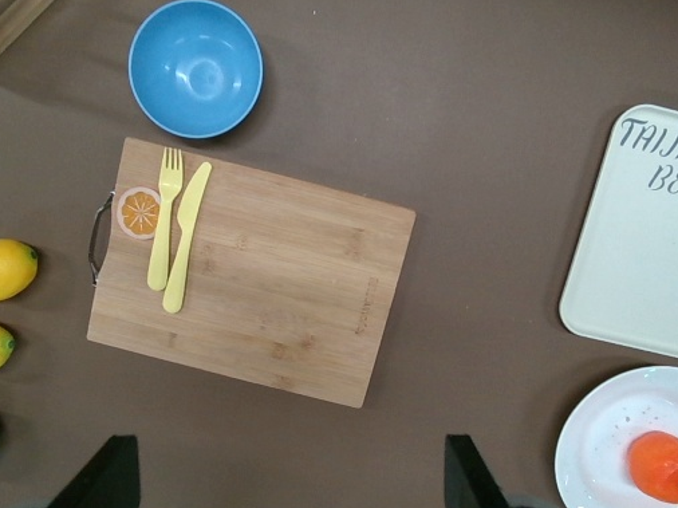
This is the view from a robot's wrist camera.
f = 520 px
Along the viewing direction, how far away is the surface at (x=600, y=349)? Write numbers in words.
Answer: Sixty-one centimetres.
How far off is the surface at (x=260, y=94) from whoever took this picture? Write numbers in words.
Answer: Fifty-seven centimetres.
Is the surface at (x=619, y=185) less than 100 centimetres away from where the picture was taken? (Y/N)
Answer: Y.
